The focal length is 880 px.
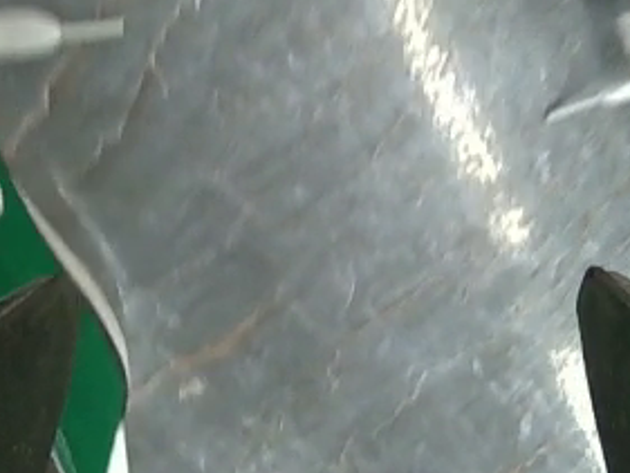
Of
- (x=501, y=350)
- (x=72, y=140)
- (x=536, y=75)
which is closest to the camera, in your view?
(x=72, y=140)

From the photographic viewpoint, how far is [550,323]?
326 mm

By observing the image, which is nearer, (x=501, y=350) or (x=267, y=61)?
(x=267, y=61)

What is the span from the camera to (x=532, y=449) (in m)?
0.344

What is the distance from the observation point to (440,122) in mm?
288

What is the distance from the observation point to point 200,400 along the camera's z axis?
0.301m

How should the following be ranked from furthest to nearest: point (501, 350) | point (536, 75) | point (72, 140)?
point (501, 350) → point (536, 75) → point (72, 140)

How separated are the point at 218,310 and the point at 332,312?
1.54 inches

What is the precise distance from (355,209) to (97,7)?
4.07 inches

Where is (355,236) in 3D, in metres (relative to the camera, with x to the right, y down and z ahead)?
(0.014, 0.000, 0.295)

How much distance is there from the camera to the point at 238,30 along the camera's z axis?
262 mm

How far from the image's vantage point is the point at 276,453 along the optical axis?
316 mm

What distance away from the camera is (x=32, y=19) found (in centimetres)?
24.5

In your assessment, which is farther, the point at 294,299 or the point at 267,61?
the point at 294,299

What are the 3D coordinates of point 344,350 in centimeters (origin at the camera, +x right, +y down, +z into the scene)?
(1.0, 3.9, 30.8)

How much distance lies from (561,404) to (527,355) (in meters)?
0.029

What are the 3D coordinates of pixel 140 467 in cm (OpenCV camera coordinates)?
(-5.9, 7.8, 30.4)

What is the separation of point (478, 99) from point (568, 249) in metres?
0.069

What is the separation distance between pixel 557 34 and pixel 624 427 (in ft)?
0.623

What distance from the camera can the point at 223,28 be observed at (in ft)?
0.855

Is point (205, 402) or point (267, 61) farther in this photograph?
point (205, 402)

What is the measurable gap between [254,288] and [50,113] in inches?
3.37

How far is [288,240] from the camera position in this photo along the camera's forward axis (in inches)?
11.38
